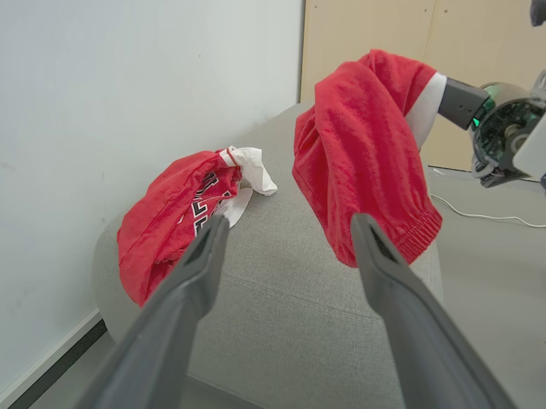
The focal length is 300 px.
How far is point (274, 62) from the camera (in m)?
1.297
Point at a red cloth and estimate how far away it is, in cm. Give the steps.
Position in the image: (357, 166)
Opposite edges: (294, 161), (419, 156)
Size in pixels = √((419 - 294)² + (161 - 156)²) = 125 px
Real size ≈ 8.8 cm
Distance = focal length · real size / size in pixels = 300 · 8.8 / 125 = 21.1 cm
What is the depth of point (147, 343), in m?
0.062
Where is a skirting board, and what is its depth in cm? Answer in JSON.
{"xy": [46, 361], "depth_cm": 55.9}
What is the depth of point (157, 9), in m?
0.654
